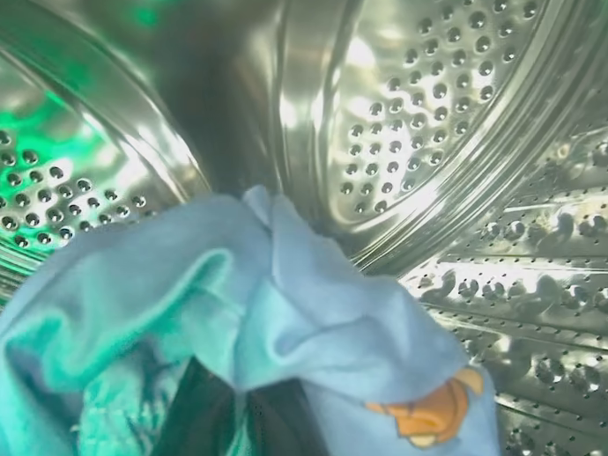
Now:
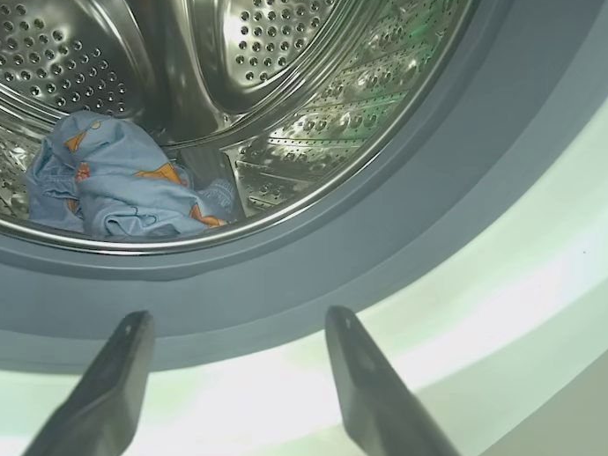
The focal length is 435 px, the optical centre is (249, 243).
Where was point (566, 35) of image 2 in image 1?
out of view
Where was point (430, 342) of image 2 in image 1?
out of view
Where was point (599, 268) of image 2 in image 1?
out of view
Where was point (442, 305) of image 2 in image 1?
out of view
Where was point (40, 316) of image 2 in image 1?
out of view
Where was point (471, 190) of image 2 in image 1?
out of view
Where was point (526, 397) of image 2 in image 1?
out of view
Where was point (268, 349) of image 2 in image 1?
out of view
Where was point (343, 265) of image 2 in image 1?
out of view
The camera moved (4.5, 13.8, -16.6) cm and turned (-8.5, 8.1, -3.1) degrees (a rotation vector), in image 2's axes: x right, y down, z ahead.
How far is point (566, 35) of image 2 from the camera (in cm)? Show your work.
Same point in image 1: out of view, so can't triangulate
Depth by eye ≈ 12.4 cm
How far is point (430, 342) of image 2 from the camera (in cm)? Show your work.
Same point in image 1: out of view, so can't triangulate
Depth by eye ≈ 22.5 cm
